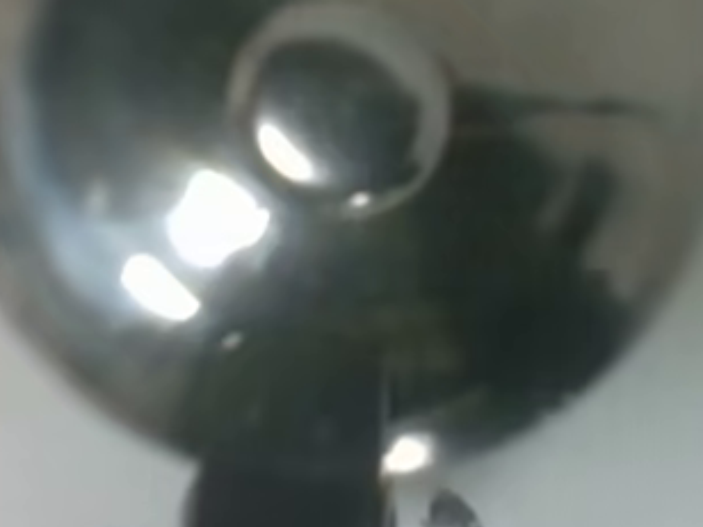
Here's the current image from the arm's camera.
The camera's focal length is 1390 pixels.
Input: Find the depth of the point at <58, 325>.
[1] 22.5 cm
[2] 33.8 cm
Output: 1
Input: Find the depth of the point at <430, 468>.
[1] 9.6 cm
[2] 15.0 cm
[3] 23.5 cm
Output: 3
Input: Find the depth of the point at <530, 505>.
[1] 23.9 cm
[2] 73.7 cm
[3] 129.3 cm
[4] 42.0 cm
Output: 1
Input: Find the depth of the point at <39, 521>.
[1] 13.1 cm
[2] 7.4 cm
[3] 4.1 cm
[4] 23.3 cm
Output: 4
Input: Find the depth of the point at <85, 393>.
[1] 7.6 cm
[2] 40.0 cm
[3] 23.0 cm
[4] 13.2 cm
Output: 3
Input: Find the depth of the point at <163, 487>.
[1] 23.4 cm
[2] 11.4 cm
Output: 1
